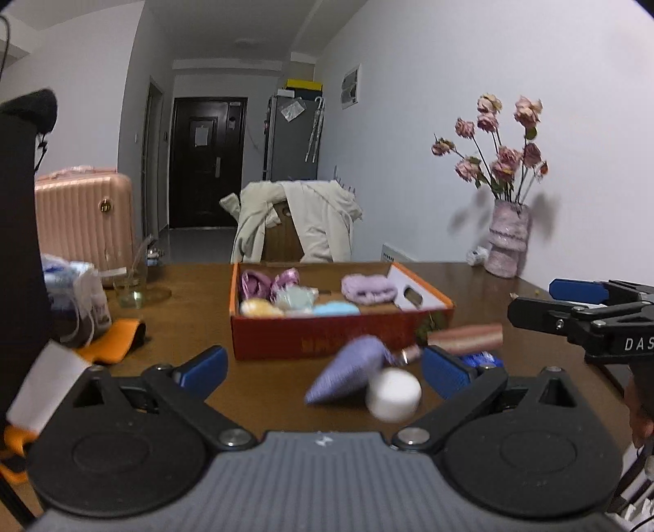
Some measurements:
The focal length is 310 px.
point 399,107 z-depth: 154.8 cm
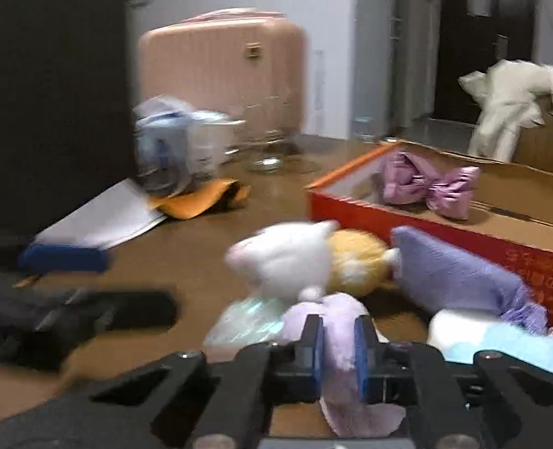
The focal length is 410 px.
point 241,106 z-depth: 67.9 cm
